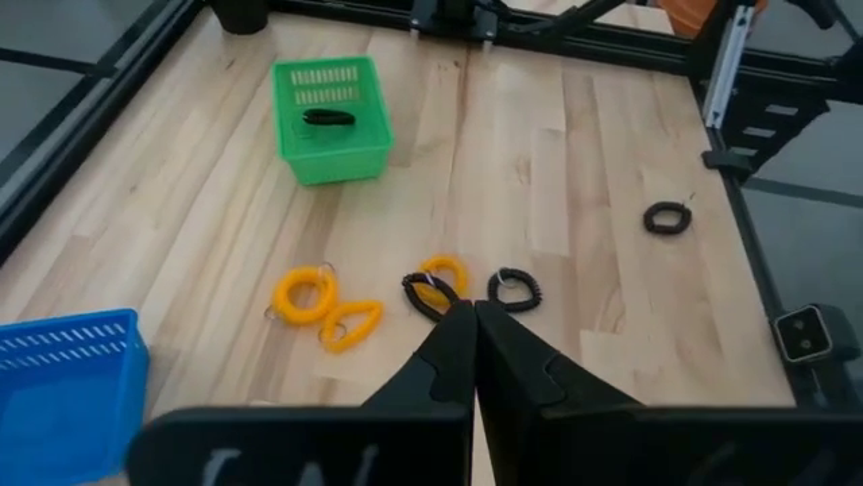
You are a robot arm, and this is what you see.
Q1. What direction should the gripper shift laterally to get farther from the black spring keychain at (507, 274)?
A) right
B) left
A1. B

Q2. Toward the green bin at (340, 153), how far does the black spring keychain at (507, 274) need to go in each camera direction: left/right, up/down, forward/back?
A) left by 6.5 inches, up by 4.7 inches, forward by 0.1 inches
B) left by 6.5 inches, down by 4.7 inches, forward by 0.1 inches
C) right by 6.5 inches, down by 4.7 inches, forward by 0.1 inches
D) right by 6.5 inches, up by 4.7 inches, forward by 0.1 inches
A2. A

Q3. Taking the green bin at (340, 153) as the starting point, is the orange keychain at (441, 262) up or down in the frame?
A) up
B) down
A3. B

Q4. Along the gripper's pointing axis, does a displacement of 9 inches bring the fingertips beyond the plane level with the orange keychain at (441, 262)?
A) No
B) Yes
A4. A

